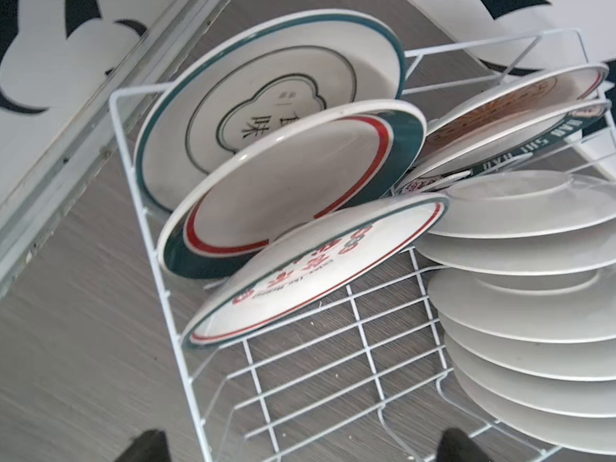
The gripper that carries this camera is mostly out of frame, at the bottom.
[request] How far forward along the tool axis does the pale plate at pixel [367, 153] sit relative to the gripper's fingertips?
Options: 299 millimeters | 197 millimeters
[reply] 197 millimeters
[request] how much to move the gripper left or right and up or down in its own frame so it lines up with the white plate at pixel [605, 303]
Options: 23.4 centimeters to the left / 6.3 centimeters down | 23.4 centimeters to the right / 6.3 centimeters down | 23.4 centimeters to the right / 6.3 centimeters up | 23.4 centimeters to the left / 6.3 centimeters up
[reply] 23.4 centimeters to the right / 6.3 centimeters down
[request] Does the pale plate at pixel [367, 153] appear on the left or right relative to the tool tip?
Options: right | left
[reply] right
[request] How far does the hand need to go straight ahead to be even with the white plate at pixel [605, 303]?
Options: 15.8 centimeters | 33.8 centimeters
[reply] 15.8 centimeters
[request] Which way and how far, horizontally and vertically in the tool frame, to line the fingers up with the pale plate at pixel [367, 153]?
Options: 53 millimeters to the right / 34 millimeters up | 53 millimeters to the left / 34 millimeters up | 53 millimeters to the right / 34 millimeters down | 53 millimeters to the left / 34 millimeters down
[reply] 53 millimeters to the right / 34 millimeters up
